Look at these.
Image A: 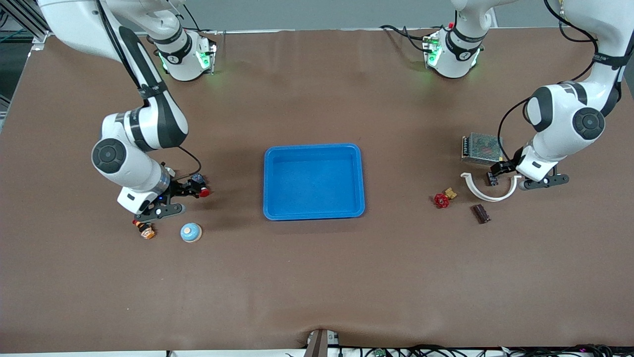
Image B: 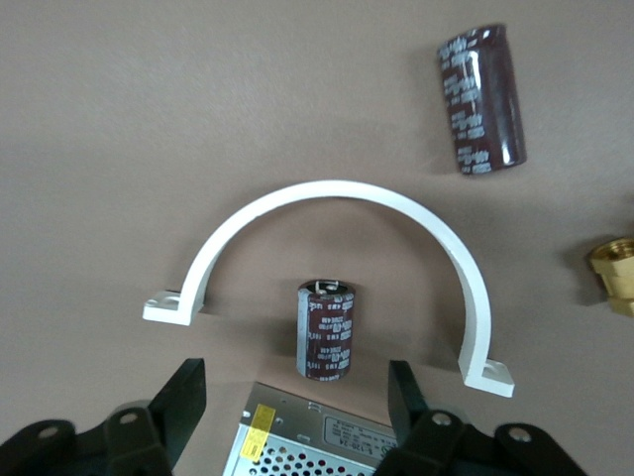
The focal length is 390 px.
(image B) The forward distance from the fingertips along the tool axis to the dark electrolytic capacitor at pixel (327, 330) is 3.0 centimeters.
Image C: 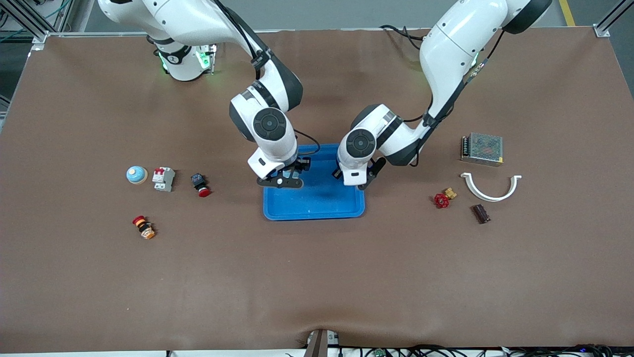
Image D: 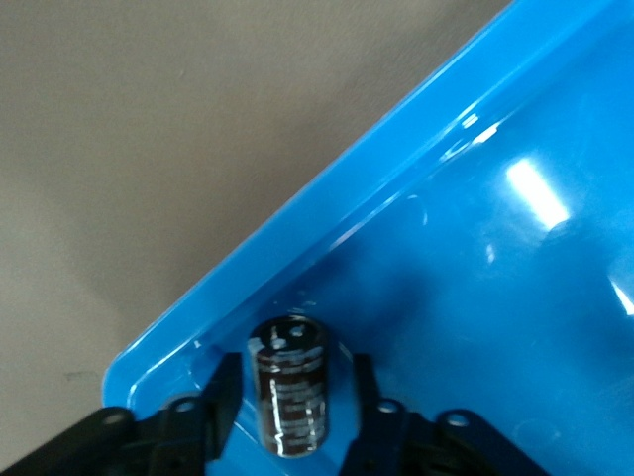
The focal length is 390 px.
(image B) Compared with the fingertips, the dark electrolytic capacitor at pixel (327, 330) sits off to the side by 1.4 centimeters to the right.
